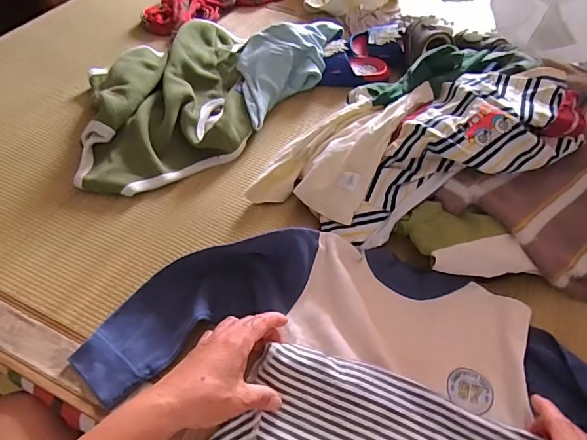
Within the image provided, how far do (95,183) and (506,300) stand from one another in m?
0.564

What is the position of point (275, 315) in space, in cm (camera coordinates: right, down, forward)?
(-1.9, 10.1, 44.3)

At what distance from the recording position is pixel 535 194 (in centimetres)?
53.7

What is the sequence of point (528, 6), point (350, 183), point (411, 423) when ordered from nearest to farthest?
point (411, 423)
point (350, 183)
point (528, 6)

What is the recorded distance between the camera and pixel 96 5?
96.8cm

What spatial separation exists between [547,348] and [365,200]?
0.270m

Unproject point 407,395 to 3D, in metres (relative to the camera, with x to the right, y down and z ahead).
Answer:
(0.118, 0.181, 0.430)

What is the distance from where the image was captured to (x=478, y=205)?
21.16 inches

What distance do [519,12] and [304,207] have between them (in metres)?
0.517

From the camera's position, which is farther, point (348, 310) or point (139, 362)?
point (348, 310)

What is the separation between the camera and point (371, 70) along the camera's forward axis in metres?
0.819

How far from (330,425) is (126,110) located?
1.710 ft

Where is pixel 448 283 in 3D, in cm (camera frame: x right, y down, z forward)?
(19.4, 7.9, 52.3)

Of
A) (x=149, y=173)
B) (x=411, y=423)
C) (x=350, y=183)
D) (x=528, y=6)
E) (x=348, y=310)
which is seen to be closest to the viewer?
(x=411, y=423)

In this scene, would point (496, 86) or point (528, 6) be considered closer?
point (496, 86)

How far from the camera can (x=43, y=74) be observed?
76.3cm

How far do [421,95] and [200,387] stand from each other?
474 millimetres

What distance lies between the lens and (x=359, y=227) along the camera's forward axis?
551mm

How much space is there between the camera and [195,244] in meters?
0.563

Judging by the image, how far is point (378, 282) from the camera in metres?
0.525

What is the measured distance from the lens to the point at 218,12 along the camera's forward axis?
0.930 m

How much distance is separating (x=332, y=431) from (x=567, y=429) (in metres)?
0.210
